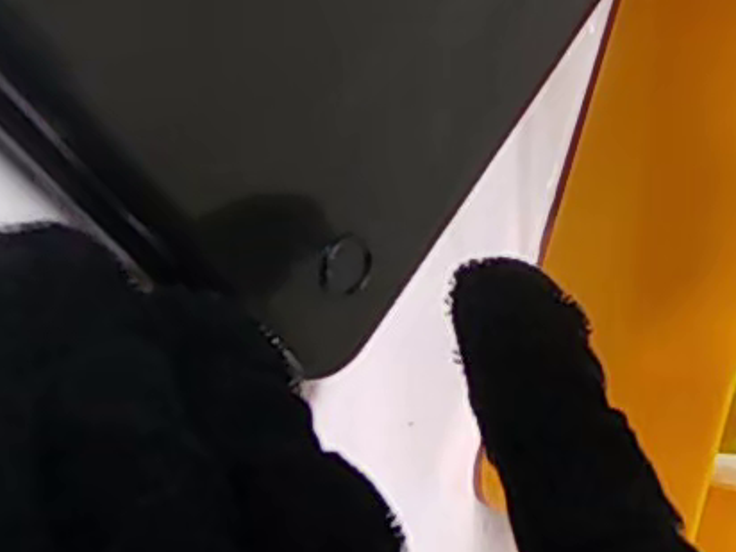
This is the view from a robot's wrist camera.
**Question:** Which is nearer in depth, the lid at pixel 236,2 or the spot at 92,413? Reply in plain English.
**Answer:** The spot at 92,413 is in front.

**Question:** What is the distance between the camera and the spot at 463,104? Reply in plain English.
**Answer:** It's 16.4 cm away.

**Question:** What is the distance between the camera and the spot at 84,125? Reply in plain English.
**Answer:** About 11.2 cm.

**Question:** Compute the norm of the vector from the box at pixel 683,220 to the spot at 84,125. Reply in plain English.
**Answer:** My estimate is 15.6 cm.

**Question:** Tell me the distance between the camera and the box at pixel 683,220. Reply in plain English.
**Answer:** Maybe 22.6 cm.

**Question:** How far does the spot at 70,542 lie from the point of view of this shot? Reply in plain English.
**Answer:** Its depth is about 7.9 cm.

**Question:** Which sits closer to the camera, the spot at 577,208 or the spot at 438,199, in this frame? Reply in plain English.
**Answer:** Pretty sure it's the spot at 438,199.

